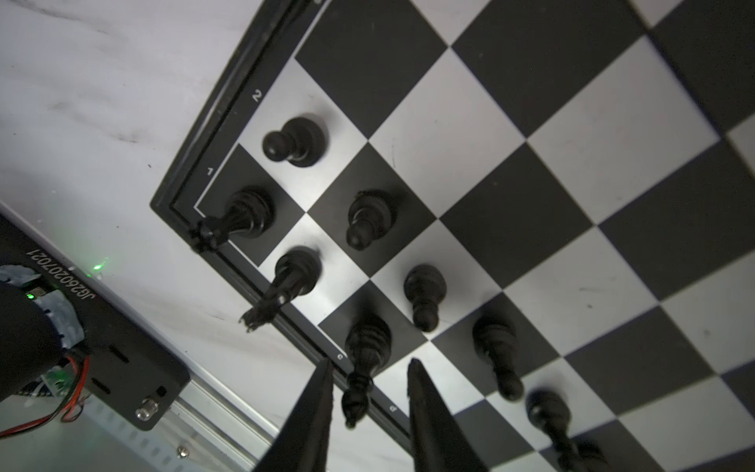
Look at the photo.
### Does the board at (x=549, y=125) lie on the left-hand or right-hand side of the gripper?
right

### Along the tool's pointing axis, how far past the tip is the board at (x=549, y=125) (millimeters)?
22

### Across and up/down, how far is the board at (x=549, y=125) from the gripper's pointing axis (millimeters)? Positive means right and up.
[57, 76]

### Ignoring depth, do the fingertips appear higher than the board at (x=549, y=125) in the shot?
no

